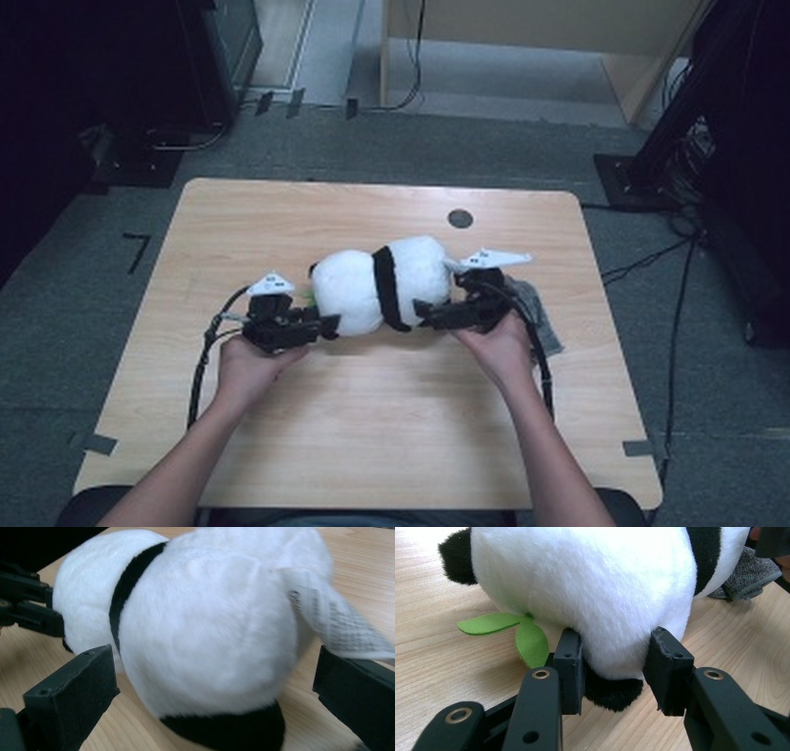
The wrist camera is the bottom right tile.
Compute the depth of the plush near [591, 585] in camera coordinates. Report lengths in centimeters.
I'd say 7.9 centimeters.
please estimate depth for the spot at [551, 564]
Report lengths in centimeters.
It's 8.0 centimeters away.
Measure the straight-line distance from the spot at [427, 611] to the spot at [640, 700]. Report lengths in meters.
Around 0.167 meters.
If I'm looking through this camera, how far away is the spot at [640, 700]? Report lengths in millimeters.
That's 161 millimeters.
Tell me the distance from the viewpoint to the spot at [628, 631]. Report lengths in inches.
Depth: 3.3 inches.
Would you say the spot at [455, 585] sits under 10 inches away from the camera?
Yes.
